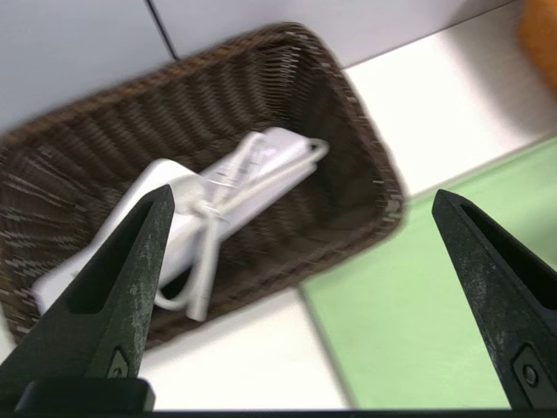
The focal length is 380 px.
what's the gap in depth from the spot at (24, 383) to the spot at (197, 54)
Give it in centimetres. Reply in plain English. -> That's about 24.2 centimetres.
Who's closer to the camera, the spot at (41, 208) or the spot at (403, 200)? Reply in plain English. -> The spot at (403, 200) is the nearer one.
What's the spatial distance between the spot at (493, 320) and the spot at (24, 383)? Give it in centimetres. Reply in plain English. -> About 10.2 centimetres, straight-line.
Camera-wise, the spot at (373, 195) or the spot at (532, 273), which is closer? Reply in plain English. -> Pretty sure it's the spot at (532, 273).
